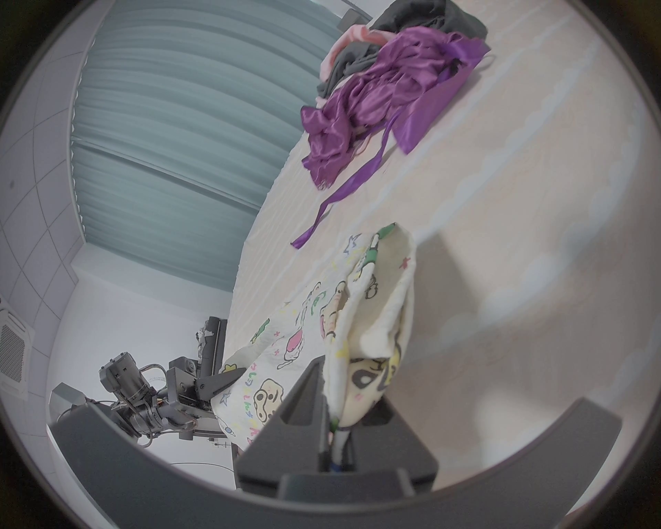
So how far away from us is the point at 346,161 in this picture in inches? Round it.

about 11 inches

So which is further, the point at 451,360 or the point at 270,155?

the point at 270,155

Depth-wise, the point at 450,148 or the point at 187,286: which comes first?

the point at 450,148

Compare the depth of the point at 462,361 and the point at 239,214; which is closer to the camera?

the point at 462,361

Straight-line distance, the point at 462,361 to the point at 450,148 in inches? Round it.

about 7 inches

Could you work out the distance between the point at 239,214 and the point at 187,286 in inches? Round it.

about 59 inches

